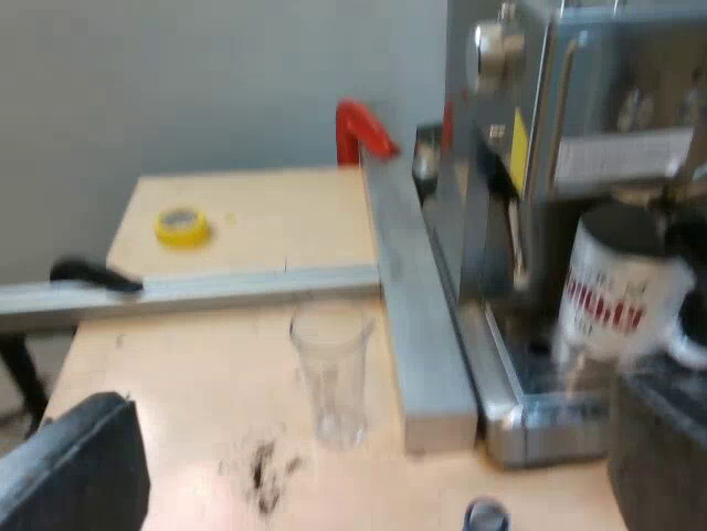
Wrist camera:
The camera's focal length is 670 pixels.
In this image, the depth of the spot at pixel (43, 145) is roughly 95.3 cm.
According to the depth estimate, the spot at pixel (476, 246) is 51.8 cm from the camera.
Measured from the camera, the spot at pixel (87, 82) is 89.8 cm away.
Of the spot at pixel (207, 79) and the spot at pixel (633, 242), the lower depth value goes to the spot at pixel (633, 242).
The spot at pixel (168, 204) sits 79.8 cm from the camera.
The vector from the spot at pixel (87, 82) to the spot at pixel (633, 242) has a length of 74.7 cm.
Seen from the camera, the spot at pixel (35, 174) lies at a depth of 98.1 cm.
